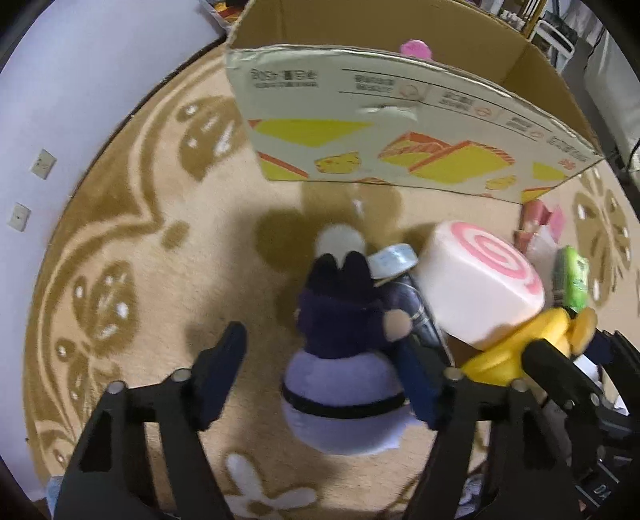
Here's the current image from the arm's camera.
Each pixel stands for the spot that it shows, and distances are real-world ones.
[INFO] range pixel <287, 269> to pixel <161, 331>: 10.0 cm.
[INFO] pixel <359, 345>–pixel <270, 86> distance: 11.2 cm.
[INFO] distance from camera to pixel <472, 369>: 10.7 cm.
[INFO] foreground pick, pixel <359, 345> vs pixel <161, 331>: Pixel <359, 345>.
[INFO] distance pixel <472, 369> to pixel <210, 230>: 18.6 cm.
